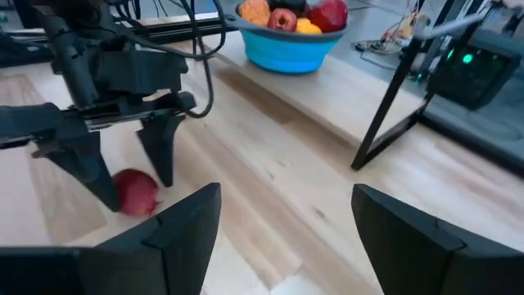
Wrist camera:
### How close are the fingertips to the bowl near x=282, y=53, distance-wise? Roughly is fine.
About 34 cm straight-line.

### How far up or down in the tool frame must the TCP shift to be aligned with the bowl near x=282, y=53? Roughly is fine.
Shift 5 cm up.

